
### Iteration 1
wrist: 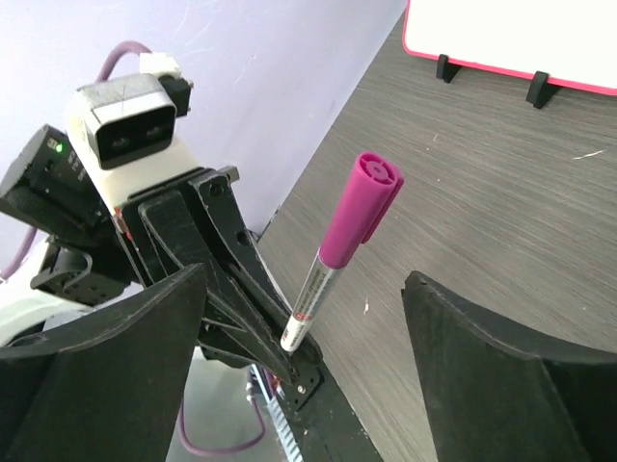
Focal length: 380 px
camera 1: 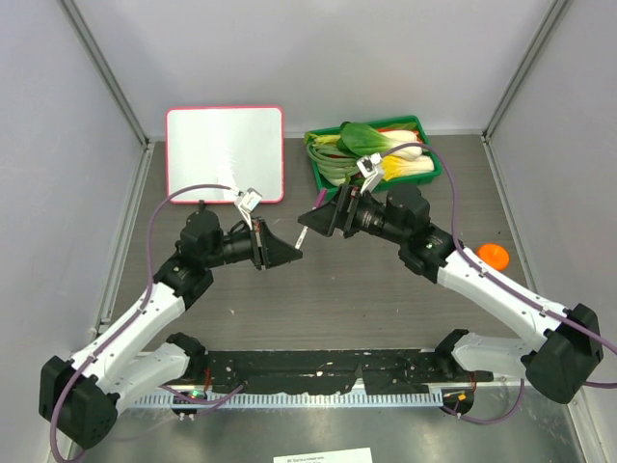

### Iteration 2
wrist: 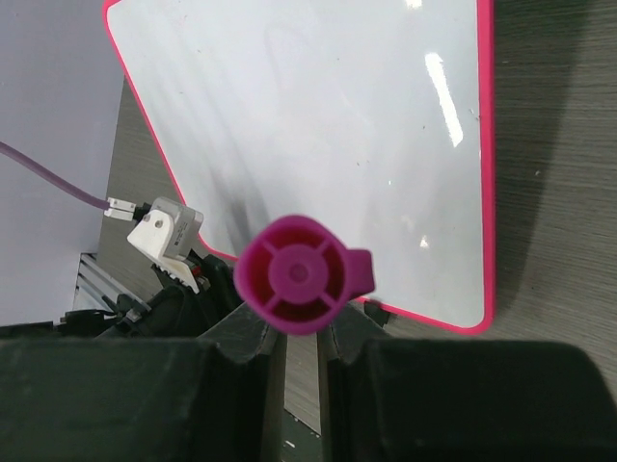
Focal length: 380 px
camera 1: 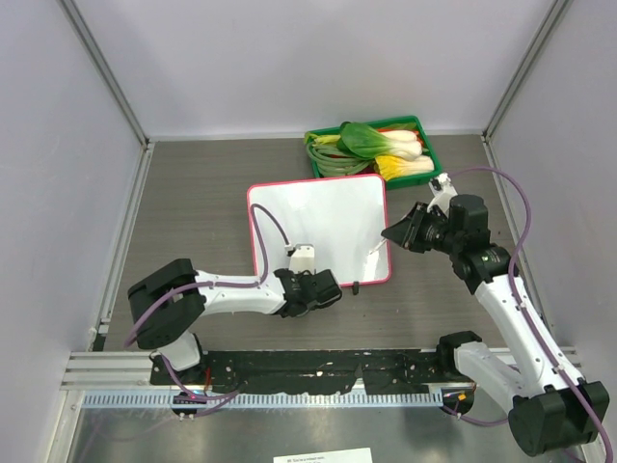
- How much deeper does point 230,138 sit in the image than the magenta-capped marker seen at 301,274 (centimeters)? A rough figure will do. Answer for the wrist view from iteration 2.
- Point 230,138 sits 26 centimeters further back.

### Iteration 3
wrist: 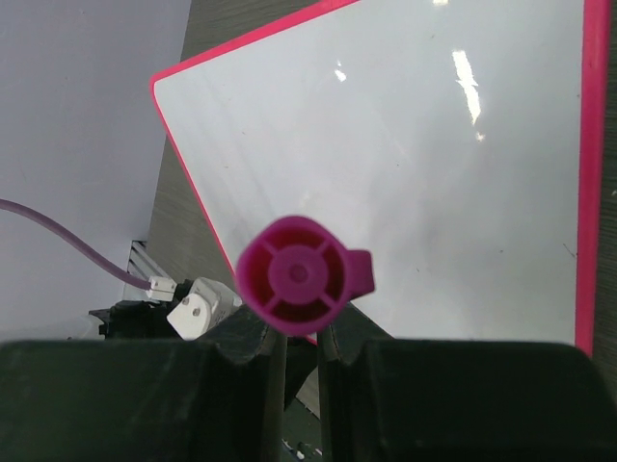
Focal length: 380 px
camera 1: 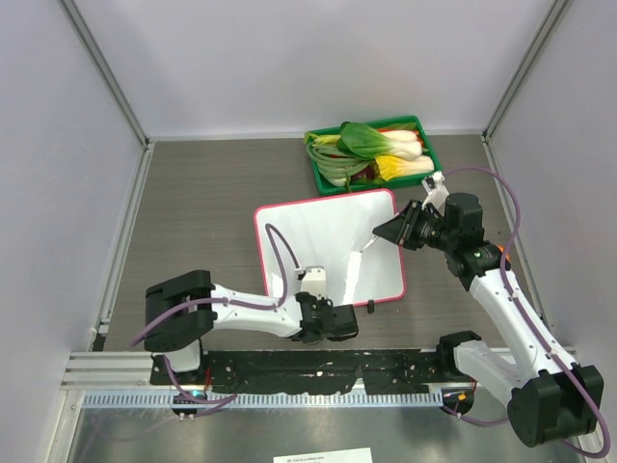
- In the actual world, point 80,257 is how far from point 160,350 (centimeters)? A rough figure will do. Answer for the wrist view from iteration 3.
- approx 89 centimeters
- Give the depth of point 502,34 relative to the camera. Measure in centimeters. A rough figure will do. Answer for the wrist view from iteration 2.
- Roughly 29 centimeters from the viewpoint.
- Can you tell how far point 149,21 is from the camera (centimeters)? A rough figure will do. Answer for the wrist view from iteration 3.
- I'd say 73 centimeters.
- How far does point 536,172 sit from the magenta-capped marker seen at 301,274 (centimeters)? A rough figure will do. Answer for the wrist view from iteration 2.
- My estimate is 27 centimeters.
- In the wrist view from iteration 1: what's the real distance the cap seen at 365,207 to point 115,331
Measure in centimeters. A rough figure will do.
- Looks like 7 centimeters.
